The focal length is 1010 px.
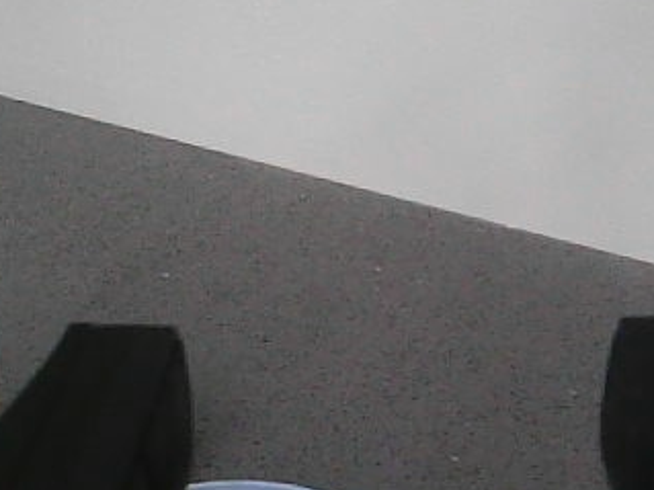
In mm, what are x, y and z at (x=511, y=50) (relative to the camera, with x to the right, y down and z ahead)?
(119, -125, 636)

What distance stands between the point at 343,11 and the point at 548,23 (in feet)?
0.49

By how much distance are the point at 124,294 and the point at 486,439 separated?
25.7 cm

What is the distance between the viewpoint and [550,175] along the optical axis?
0.67 metres

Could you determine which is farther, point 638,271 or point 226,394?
point 638,271

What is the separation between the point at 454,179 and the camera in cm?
71.4

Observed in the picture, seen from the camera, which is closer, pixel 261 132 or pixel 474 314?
pixel 474 314

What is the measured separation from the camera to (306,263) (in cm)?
68.3

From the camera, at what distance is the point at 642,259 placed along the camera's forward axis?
667mm

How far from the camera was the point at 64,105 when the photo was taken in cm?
89.4

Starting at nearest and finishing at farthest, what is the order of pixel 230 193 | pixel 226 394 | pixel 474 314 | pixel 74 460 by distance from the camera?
pixel 74 460, pixel 226 394, pixel 474 314, pixel 230 193

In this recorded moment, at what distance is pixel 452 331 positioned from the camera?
0.62 m

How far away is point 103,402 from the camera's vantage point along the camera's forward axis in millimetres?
100

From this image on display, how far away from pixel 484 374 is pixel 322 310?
0.371 ft

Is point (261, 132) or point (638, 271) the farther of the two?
point (261, 132)

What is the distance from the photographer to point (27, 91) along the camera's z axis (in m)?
0.91

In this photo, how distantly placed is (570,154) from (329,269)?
0.18 metres

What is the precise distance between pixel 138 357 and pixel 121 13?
2.407 feet

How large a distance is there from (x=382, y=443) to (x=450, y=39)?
10.58 inches

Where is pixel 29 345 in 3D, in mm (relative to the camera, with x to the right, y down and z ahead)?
(-176, 58, 629)

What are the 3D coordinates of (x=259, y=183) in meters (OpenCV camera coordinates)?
(-0.051, -0.047, 0.776)

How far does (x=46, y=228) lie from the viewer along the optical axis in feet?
2.42

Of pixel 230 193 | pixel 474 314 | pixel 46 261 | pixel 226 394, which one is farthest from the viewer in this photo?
pixel 230 193
